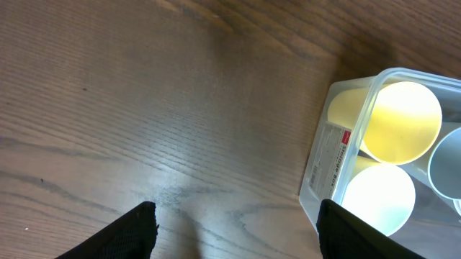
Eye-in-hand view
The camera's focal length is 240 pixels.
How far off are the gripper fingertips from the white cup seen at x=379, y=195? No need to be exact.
approximately 190 mm
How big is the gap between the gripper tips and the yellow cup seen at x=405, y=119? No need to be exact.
approximately 223 mm
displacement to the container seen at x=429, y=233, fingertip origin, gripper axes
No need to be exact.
right by 292 mm, then down by 216 mm, then forward by 170 mm
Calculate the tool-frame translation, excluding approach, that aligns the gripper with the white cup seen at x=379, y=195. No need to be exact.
right by 141 mm, then down by 80 mm
